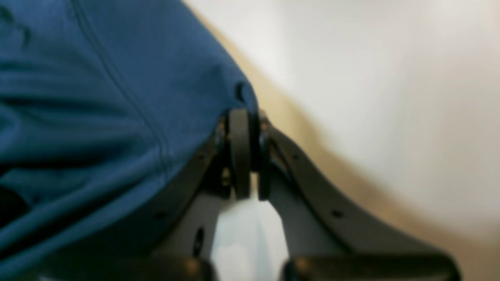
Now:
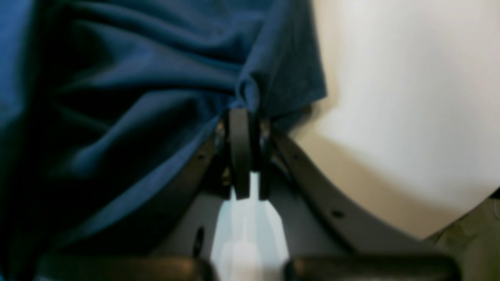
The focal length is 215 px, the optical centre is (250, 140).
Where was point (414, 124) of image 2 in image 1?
[484, 220]
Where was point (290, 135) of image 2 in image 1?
hidden
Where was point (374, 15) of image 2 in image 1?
[452, 103]
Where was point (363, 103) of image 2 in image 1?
[434, 192]
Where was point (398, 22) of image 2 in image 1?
[476, 113]
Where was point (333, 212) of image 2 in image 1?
on the gripper
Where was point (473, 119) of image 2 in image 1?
out of view
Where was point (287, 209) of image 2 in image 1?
on the gripper
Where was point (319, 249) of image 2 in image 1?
on the gripper
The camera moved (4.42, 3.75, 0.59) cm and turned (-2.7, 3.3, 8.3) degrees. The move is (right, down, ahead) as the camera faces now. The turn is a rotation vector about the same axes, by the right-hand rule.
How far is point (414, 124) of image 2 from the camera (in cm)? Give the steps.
Match in image 1: (484, 220)
Lens distortion: too large to triangulate
Estimated depth ≈ 15.4 cm
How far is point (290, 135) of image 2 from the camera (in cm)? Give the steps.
Match in image 1: hidden, so can't triangulate
Estimated depth ≈ 14.3 cm
